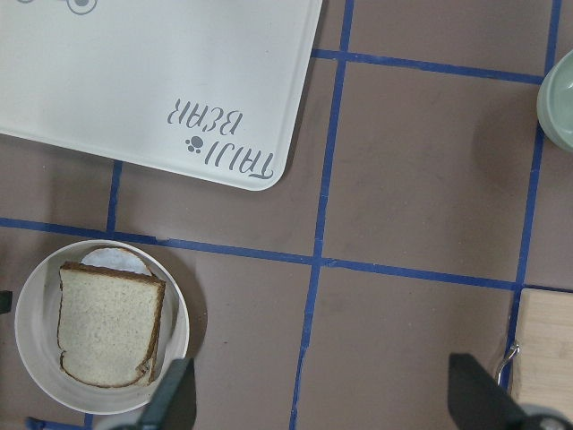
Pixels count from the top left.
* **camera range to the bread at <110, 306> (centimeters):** 45
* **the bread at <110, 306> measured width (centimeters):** 11
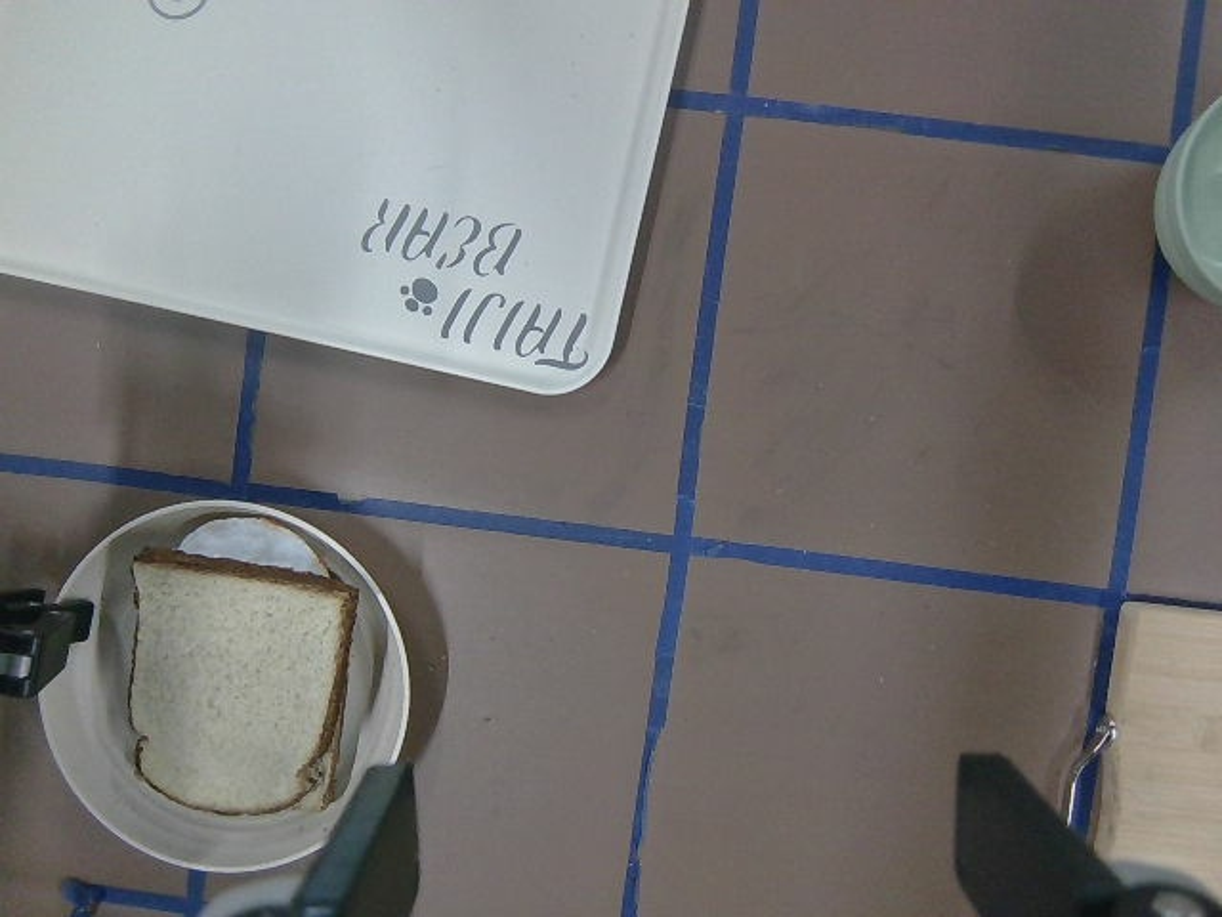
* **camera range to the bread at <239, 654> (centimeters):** 45
